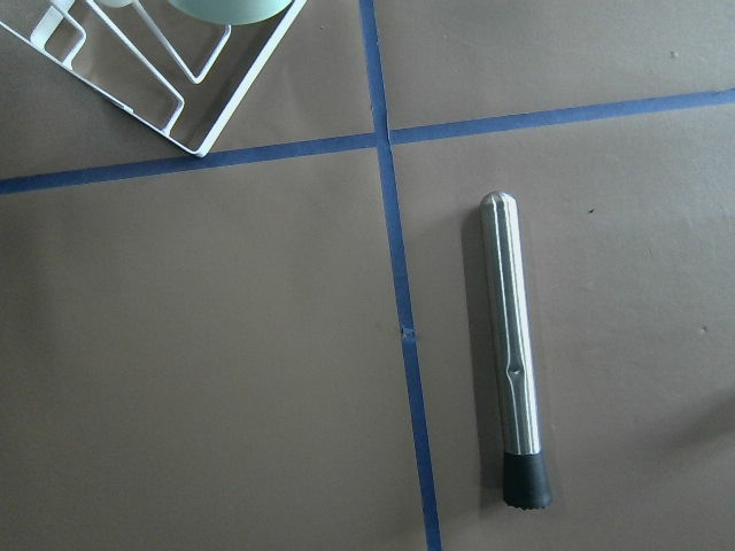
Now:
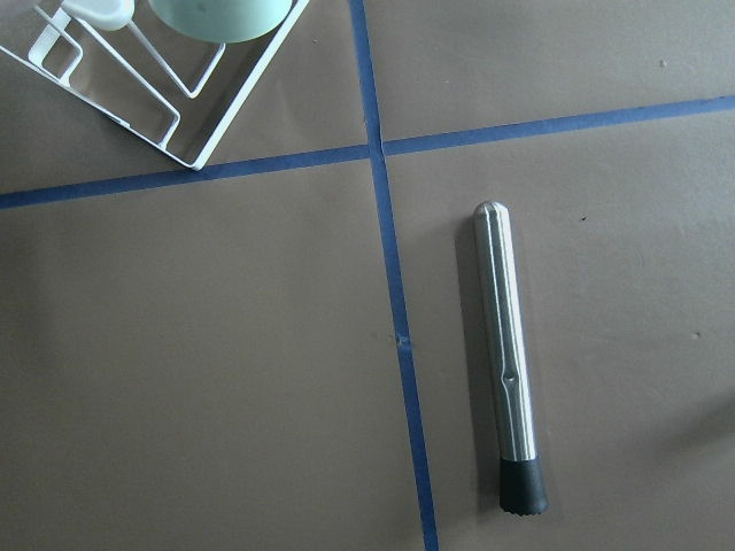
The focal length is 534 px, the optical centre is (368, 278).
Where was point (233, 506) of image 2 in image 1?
[234, 497]
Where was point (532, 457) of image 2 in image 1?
[536, 451]
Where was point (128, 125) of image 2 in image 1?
[131, 110]
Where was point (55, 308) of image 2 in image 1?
[56, 295]
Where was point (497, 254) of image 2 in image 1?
[504, 245]
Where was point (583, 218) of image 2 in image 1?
[591, 210]
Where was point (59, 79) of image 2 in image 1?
[61, 63]
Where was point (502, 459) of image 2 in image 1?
[506, 453]
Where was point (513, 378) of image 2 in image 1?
[519, 371]
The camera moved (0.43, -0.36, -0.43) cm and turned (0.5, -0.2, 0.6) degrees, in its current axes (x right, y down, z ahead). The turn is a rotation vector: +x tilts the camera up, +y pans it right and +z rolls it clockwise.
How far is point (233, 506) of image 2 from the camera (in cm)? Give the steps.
Match in image 1: (234, 497)
Lens distortion: small
Corrected for the turn = (234, 497) rotated by (-0.5, 0.2, -0.6) degrees = (238, 504)
Parallax in x = 238 - 233 = 5 px, too small to triangulate
Depth ≈ 36.8 cm
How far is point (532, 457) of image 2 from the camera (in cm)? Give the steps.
Match in image 1: (536, 451)
Lens distortion: small
Corrected for the turn = (536, 451) rotated by (-0.5, 0.2, -0.6) degrees = (540, 455)
Parallax in x = 540 - 532 = 8 px, too small to triangulate
Depth ≈ 35.4 cm
